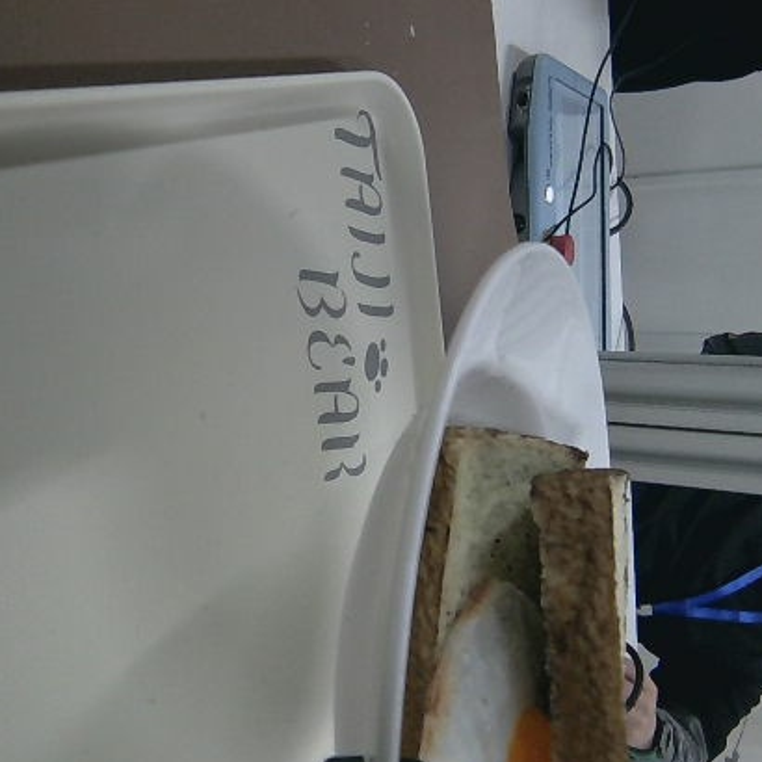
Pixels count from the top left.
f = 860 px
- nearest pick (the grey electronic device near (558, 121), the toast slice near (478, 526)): the toast slice
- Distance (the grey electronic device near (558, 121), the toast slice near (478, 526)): 67 cm
